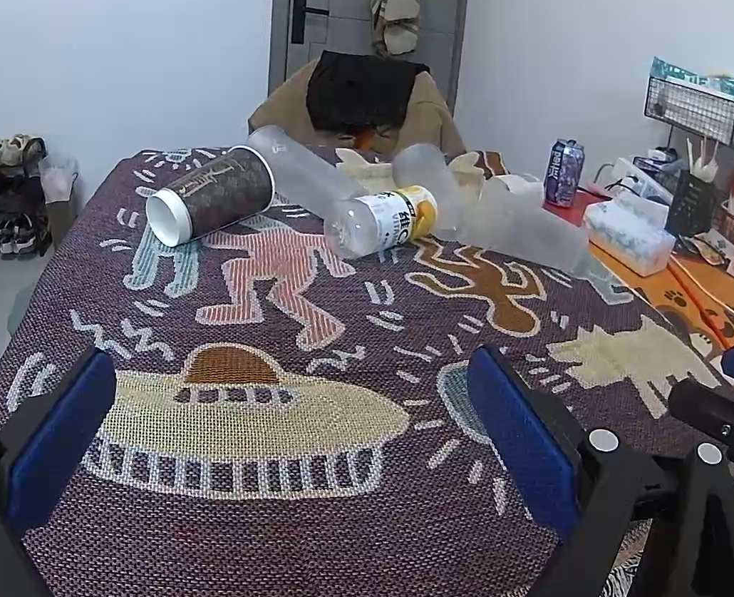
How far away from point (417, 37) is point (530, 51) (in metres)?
0.50

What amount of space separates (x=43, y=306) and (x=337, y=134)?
3.272ft

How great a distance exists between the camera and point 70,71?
1.34 metres

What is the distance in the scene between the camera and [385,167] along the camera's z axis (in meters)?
0.68

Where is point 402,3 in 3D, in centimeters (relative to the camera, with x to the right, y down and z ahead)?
(18.9, -115.7, 147.3)

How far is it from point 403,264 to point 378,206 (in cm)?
7.1

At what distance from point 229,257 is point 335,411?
0.22 m

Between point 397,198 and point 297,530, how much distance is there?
35.6 centimetres

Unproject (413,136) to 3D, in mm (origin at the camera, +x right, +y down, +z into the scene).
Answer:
(127, -401, 1051)

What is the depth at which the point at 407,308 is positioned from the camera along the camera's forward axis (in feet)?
1.33

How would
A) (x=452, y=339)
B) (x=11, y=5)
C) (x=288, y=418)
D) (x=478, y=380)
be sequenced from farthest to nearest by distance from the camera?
(x=11, y=5) > (x=452, y=339) > (x=288, y=418) > (x=478, y=380)

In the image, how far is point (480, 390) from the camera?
0.372ft

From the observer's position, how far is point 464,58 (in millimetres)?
1797

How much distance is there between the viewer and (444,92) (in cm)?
190.2

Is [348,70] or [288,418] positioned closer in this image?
[288,418]

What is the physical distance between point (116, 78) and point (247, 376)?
5.737 feet

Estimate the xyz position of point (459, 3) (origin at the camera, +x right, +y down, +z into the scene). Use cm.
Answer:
(49.4, -132.0, 167.3)

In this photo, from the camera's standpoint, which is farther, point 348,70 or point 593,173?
point 593,173

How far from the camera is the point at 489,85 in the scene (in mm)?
1669

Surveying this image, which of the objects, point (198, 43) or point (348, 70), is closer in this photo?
point (348, 70)

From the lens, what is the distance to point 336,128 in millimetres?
1142

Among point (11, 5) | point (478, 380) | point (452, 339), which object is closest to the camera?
point (478, 380)

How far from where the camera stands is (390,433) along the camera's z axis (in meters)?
0.29
